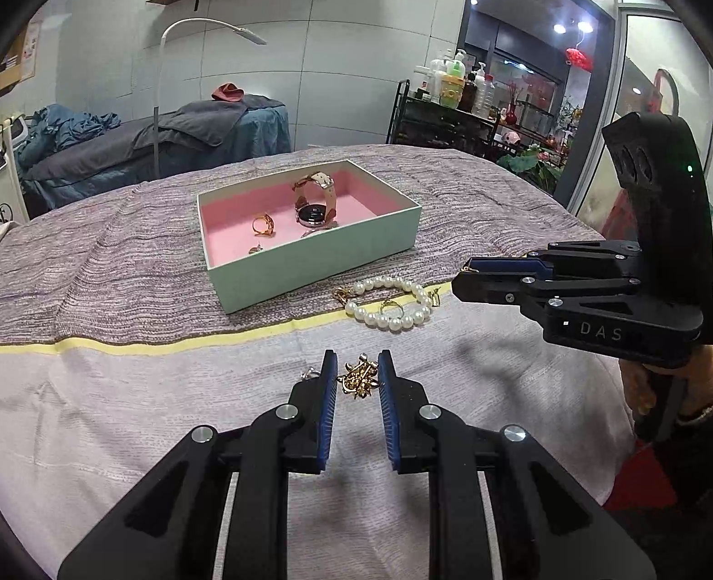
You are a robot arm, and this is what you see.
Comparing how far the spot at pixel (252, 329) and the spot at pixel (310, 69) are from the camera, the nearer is the spot at pixel (252, 329).
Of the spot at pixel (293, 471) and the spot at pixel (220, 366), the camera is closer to the spot at pixel (293, 471).
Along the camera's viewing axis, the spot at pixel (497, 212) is 37.2 cm out.
